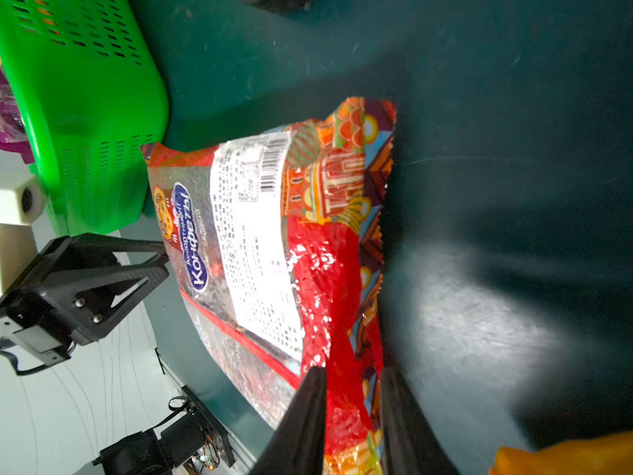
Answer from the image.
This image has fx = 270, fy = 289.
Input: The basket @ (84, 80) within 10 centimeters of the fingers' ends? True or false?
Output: False.
